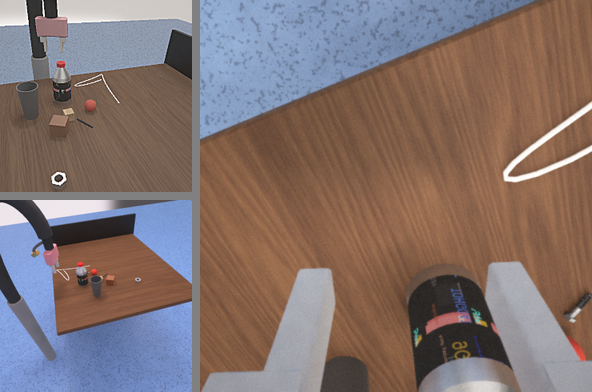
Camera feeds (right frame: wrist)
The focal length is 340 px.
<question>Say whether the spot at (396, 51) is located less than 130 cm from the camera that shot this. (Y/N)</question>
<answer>Y</answer>
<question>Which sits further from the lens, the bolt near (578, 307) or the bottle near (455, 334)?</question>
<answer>The bolt is farther.</answer>
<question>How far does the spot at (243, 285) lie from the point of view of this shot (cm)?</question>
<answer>I'd estimate 29.3 cm.</answer>
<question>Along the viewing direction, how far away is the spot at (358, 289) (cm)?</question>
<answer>The spot at (358, 289) sits about 30.0 cm away.</answer>
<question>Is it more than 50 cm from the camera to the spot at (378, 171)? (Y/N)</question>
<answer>N</answer>
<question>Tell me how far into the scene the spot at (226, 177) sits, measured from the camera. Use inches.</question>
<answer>That's 9.8 in.</answer>
